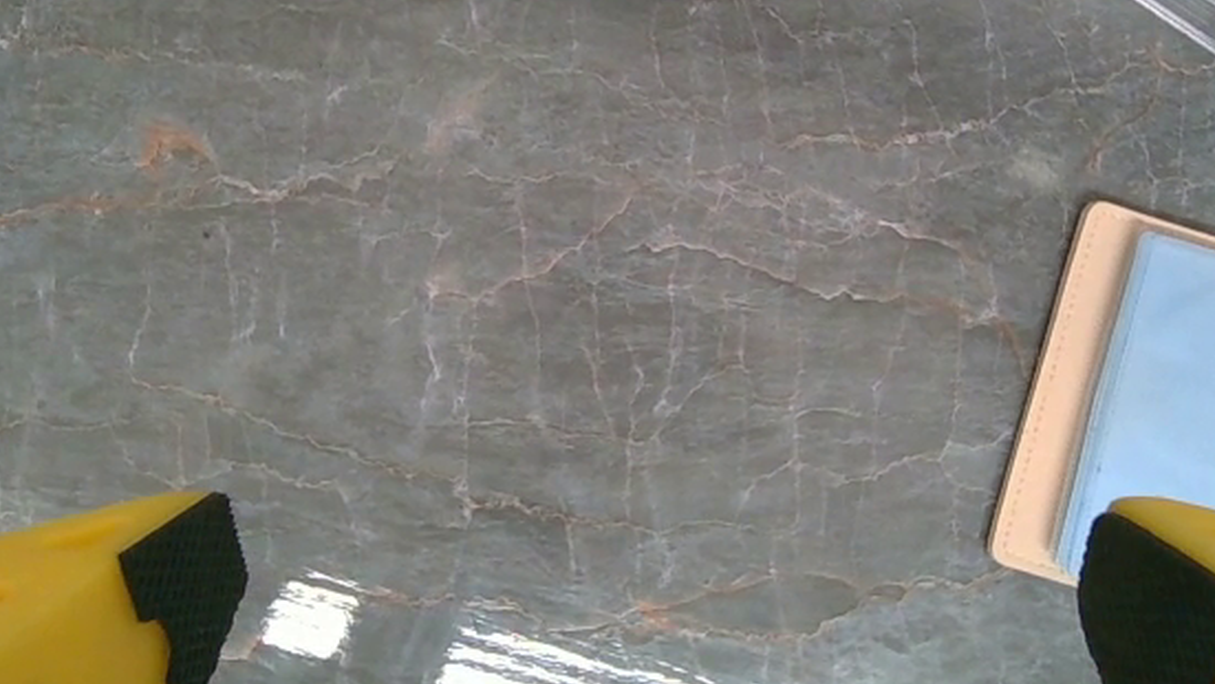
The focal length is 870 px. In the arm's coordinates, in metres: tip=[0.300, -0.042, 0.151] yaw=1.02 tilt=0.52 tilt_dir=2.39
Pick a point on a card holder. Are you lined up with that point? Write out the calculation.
Card holder: at (1050, 490)
Where the gripper would land: (610, 374)
Error right in the image ≈ 0.121 m
Error up in the image ≈ -0.034 m
Image right, in the arm's axes = (cos(yaw), sin(yaw)) = (cos(1.02), sin(1.02)) = (0.523, 0.852)
Image up, in the arm's axes = (-sin(yaw), cos(yaw)) = (-0.852, 0.523)
Move = error right × image right + error up × image up = 0.121 × (0.523, 0.852) + (-0.034) × (-0.852, 0.523) = (0.092, 0.085) m
New position = tip + move = (0.300, -0.042) + (0.092, 0.085) = (0.392, 0.043) m
Distance to move = √(0.092² + 0.085²) = 0.125 m
Lined up (within 0.02 m)? 0.125 ≥ 0.02, so no
